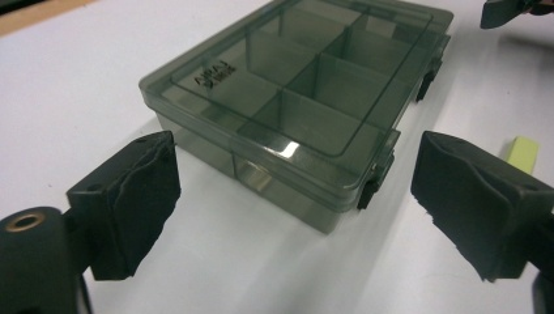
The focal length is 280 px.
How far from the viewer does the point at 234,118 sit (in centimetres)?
14.6

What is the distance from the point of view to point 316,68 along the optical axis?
20.0cm

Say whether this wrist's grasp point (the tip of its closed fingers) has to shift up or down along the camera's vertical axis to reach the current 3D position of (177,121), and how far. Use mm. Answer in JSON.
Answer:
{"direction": "up", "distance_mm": 22}

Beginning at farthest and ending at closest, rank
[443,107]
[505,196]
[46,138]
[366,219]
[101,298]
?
[443,107], [46,138], [366,219], [101,298], [505,196]

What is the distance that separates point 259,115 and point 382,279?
0.345ft

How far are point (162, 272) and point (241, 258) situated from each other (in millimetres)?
39

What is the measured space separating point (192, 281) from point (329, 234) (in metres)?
0.075

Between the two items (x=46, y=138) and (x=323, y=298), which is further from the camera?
(x=46, y=138)

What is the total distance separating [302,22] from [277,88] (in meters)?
0.104

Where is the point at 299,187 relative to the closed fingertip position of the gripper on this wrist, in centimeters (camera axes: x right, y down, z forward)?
(0.0, 1.2, 1.9)

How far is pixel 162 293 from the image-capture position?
0.134 meters

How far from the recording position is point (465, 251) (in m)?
0.074

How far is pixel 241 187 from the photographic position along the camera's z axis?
173 mm

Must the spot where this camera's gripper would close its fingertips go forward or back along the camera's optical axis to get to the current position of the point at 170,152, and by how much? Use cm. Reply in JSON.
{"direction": "back", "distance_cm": 2.3}

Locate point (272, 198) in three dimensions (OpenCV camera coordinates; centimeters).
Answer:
(-0.3, 2.3, 16.1)

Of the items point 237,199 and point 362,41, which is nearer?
point 237,199

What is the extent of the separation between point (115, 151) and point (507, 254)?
0.205 metres

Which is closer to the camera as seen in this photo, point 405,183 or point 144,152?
point 144,152

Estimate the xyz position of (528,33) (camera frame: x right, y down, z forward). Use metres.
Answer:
(0.282, -0.139, 0.316)

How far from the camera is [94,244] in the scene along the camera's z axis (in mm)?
65

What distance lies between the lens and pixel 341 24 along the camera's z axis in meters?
0.224

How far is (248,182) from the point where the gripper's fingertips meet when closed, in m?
0.062

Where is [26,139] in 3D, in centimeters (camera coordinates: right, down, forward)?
(-17.1, -1.2, 19.2)

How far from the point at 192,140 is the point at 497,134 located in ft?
0.717

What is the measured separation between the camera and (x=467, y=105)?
0.230 metres

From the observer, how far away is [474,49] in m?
0.290

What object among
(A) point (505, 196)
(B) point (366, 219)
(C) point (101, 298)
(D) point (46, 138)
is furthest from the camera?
(D) point (46, 138)
